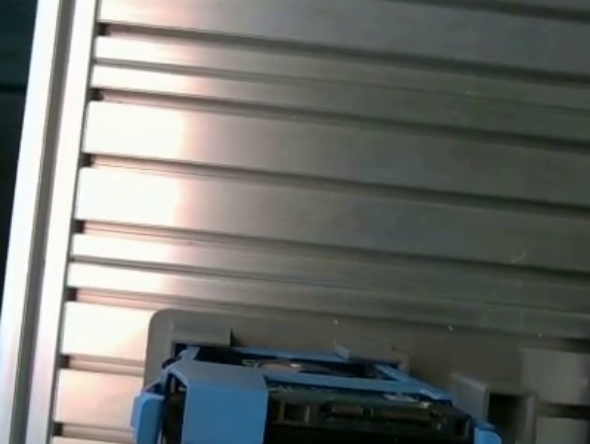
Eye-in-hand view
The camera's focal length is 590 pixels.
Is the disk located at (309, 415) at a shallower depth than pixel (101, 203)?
yes

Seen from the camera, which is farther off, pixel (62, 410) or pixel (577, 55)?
pixel (577, 55)

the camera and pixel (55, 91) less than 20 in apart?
yes

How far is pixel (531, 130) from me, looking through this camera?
14.4 in

